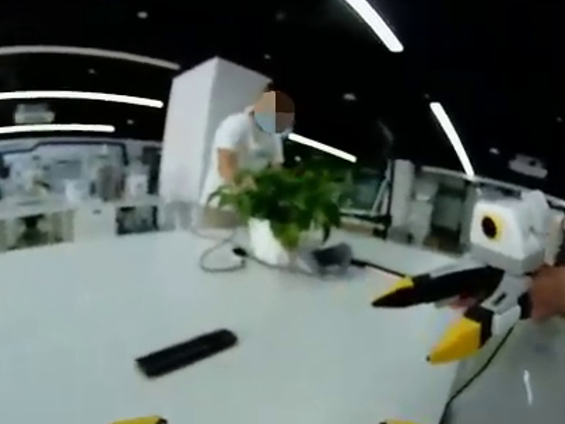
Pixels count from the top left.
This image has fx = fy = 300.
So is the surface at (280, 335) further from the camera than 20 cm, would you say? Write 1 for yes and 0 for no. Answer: 1
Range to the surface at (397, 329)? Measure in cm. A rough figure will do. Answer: about 48 cm
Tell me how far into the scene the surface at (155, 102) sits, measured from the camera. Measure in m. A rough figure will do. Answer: about 4.04 m
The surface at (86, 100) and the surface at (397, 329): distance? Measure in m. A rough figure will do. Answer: about 4.84 m
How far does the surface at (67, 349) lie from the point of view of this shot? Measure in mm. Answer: about 300 mm
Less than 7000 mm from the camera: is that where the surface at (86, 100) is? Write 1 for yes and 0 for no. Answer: 1
